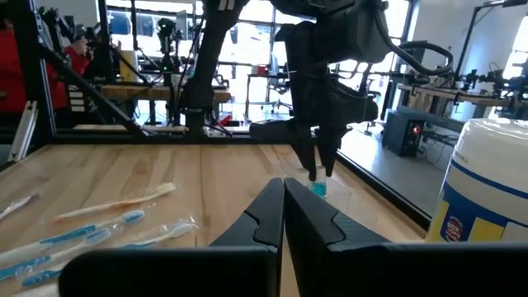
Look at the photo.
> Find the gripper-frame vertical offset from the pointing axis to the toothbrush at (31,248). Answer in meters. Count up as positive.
-0.170
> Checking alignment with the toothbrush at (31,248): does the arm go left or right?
left
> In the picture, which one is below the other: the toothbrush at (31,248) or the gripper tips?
the toothbrush at (31,248)
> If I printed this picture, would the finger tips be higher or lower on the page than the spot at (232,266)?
higher
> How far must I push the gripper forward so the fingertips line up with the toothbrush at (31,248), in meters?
0.156
